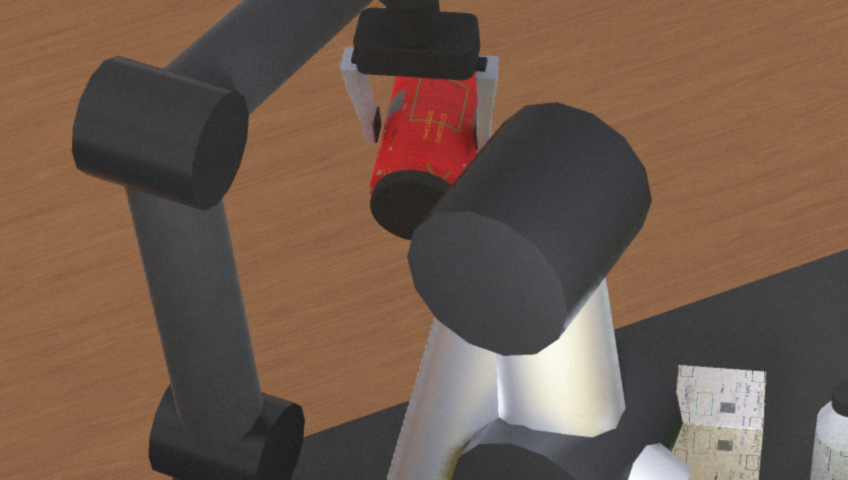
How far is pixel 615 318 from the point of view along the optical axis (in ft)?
12.27

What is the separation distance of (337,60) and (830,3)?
0.65m

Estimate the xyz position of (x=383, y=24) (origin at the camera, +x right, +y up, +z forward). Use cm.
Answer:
(-3.4, 18.2, 270.7)

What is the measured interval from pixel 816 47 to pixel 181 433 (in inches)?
70.88

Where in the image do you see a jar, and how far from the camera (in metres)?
(422, 149), 2.749 metres

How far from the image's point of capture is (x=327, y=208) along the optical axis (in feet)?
12.76

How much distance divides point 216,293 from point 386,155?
1.403 feet

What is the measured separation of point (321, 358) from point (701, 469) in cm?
123.9

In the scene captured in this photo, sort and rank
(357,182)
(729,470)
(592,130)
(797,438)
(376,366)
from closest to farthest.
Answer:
(592,130)
(729,470)
(797,438)
(376,366)
(357,182)

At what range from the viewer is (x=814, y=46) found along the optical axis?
4132 mm

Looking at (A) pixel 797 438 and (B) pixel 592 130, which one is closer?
(B) pixel 592 130

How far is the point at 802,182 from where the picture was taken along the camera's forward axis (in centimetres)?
392.6

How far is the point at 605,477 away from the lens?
203.3cm

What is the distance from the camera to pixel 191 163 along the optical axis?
2.21 meters

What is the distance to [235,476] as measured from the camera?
8.231ft

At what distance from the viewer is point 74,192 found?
3.91m

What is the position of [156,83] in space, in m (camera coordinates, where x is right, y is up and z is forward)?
(-0.186, 0.109, 2.239)

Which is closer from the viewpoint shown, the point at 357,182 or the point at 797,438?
the point at 797,438
